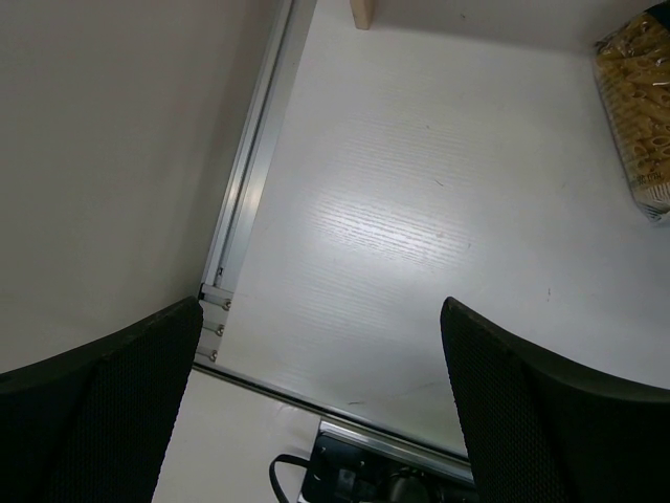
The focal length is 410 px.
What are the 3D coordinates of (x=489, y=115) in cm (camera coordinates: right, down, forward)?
(15.1, -13.6, 40.0)

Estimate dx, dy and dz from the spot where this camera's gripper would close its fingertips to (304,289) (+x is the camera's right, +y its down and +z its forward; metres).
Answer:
(-0.026, 0.019, 0.277)

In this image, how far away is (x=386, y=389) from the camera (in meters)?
0.406

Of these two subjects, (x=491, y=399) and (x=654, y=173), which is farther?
(x=654, y=173)

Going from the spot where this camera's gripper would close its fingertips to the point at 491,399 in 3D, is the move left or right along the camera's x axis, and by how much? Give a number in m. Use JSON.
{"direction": "right", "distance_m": 0.043}

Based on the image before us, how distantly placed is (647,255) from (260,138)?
0.399 metres

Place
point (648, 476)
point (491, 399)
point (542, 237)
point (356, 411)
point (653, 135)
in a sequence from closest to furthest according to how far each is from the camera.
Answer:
point (648, 476), point (491, 399), point (653, 135), point (542, 237), point (356, 411)

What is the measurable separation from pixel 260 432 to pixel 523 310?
0.288 m

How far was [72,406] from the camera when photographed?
7.6 cm

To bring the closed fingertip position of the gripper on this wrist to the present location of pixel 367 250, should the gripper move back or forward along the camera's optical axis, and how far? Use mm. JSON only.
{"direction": "forward", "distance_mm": 266}

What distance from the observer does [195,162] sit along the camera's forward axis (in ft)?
1.534

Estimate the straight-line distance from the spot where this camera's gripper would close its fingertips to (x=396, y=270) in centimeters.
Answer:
26.9

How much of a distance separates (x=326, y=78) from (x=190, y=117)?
0.164 meters

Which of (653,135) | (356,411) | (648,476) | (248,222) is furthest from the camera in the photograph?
(248,222)

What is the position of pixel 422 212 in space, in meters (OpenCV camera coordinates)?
(0.087, -0.043, 0.407)

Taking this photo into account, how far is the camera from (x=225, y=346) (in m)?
0.440

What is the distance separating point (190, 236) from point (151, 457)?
0.380 meters

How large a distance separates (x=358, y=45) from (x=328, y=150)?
115 millimetres

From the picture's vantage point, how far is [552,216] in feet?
1.262

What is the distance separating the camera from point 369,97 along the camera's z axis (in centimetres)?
42.3

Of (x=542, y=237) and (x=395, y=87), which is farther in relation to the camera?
(x=395, y=87)

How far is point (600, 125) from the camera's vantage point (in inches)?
14.97

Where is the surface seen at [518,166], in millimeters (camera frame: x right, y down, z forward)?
(176, -86, 393)

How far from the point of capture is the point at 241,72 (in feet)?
1.533

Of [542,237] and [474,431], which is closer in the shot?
[474,431]

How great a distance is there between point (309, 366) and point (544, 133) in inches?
12.77

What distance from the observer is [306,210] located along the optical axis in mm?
430
